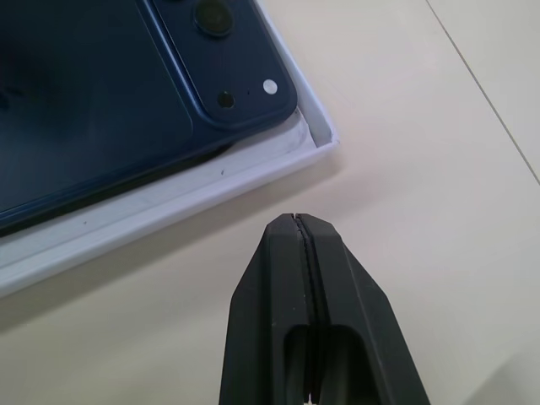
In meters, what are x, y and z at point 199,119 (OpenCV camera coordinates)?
(-0.025, -0.031, 0.126)

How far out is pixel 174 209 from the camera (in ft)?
0.404

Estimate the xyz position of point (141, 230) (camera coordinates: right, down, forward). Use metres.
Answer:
(-0.044, 0.010, 0.119)

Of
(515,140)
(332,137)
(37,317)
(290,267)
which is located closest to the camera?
(290,267)

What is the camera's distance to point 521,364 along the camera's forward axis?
16.6 centimetres

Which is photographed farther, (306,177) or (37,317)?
(306,177)

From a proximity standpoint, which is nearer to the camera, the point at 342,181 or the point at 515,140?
the point at 342,181

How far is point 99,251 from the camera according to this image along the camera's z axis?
0.115m

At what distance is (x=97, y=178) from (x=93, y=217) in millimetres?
14

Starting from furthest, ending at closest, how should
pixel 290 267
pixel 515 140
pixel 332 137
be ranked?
pixel 515 140, pixel 332 137, pixel 290 267

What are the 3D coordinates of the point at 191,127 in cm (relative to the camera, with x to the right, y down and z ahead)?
(-2.7, -2.8, 12.4)

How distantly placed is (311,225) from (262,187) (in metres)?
0.067

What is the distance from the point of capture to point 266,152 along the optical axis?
14.5 centimetres

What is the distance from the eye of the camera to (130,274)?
0.389 feet

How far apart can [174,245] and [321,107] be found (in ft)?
0.298

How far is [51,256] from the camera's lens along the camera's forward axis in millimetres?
107

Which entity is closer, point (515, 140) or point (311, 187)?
point (311, 187)

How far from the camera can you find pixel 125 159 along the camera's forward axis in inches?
4.46

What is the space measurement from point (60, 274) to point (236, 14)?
123 millimetres

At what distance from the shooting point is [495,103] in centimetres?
23.2

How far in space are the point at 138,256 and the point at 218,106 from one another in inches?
2.51

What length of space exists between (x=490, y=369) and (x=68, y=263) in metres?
0.191

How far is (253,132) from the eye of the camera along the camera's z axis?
0.448 ft
